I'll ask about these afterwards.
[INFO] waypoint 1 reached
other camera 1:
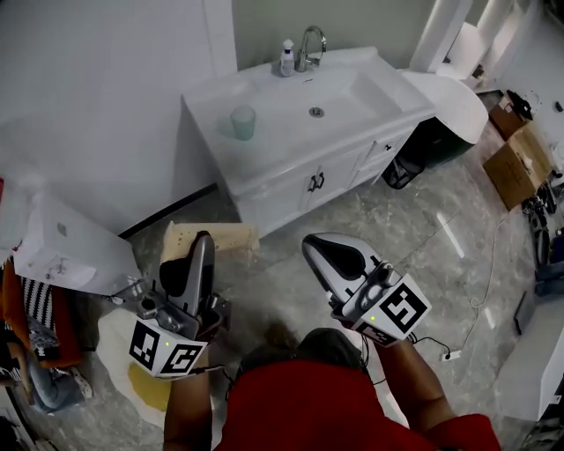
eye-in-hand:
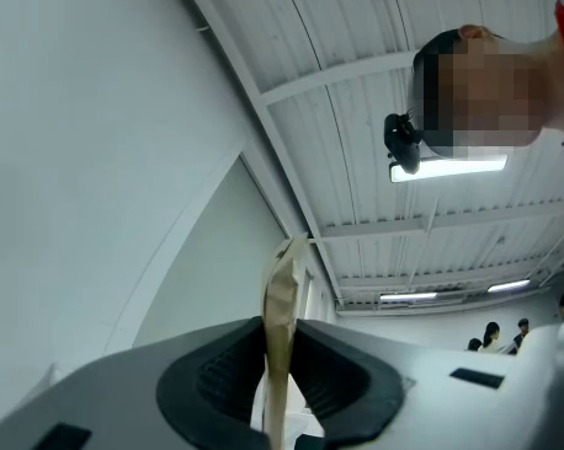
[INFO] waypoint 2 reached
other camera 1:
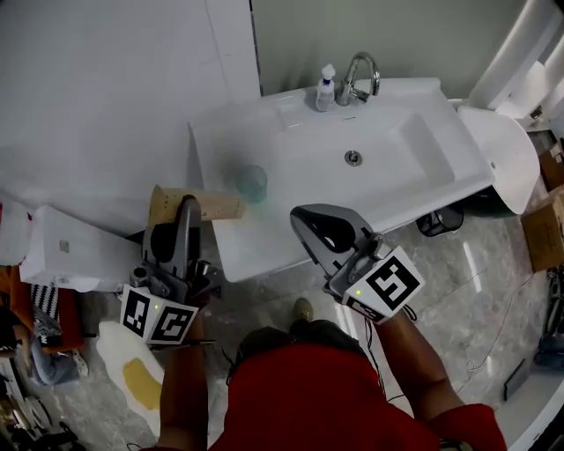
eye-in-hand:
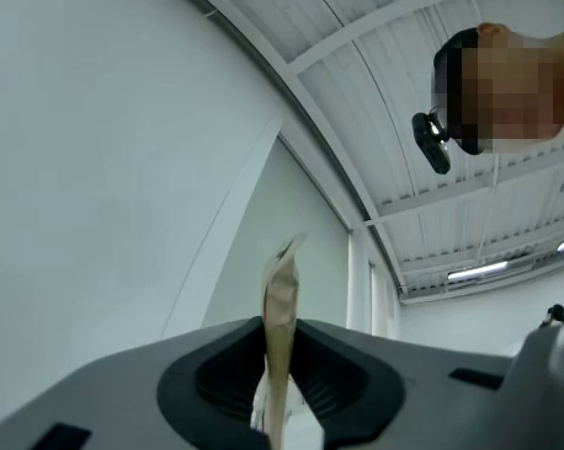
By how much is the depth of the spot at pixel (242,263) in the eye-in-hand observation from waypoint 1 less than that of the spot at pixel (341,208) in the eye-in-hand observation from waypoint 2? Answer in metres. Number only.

0.51

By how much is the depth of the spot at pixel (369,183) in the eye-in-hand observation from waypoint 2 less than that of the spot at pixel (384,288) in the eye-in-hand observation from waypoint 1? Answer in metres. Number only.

1.45

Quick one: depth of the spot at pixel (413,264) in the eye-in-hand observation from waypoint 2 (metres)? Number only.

3.14

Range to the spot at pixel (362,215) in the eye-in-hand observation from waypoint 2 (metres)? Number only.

2.25

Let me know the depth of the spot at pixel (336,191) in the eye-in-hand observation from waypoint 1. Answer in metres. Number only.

2.16

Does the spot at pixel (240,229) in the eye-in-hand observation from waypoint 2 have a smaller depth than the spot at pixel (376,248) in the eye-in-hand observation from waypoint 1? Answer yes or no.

yes

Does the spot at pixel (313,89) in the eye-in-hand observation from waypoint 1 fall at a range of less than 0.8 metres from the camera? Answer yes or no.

no

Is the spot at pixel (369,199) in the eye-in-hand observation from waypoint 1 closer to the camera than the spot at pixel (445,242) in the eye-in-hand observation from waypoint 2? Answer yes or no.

yes

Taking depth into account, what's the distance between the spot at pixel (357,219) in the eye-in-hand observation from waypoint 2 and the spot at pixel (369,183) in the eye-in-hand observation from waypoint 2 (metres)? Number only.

0.45

